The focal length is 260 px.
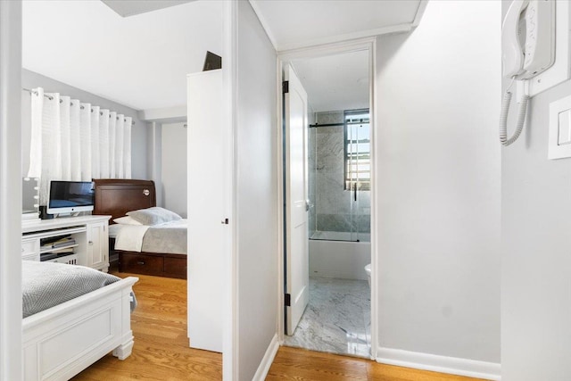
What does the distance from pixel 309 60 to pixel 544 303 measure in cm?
236

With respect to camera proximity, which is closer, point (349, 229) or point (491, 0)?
point (491, 0)

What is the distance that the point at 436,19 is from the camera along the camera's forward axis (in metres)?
1.65

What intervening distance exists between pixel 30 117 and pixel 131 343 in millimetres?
2984

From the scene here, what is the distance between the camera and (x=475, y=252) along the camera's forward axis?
64.0 inches

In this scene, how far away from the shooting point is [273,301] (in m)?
1.84

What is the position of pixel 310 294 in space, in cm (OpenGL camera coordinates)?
(27, -114, -284)

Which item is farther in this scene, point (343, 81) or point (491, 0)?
point (343, 81)

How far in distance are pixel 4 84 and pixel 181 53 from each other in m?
2.62

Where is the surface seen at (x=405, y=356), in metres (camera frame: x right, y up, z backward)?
(0.80, -1.11, -1.71)

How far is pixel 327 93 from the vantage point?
3266 millimetres

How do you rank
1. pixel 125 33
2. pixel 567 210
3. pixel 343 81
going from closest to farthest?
pixel 567 210 → pixel 125 33 → pixel 343 81

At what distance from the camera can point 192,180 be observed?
1869 millimetres

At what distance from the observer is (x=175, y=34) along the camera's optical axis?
240 centimetres

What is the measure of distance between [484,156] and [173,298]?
2.97 metres

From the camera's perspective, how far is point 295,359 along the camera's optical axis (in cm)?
175

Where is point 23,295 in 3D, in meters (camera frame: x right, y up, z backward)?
(-1.29, -0.52, -1.27)

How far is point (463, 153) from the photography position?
5.37 feet

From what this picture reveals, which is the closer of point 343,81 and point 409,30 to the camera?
point 409,30

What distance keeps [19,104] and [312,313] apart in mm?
2410

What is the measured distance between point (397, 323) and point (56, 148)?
13.7ft

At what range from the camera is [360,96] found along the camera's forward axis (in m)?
3.38

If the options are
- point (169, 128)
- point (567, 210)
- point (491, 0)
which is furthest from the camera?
point (169, 128)
